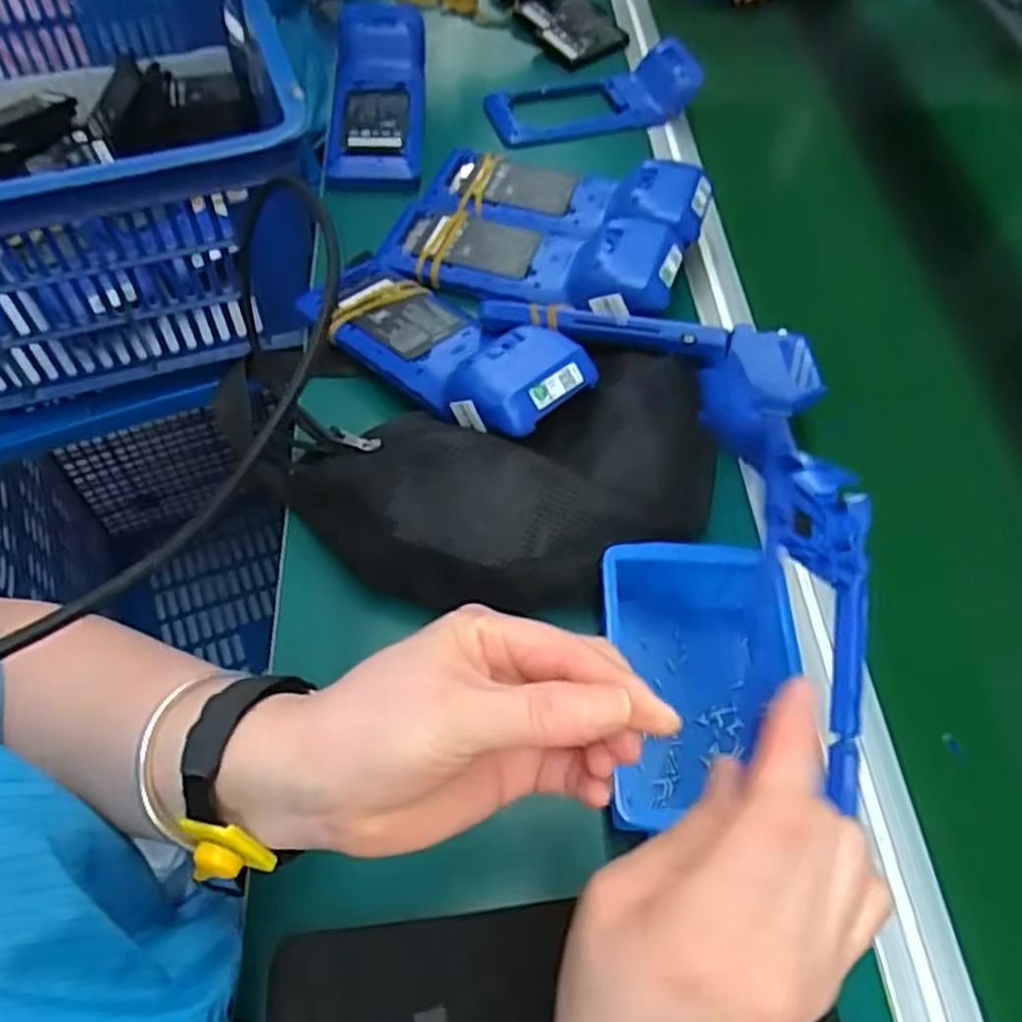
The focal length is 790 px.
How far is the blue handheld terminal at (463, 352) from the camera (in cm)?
53.7
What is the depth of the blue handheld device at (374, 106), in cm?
71.9
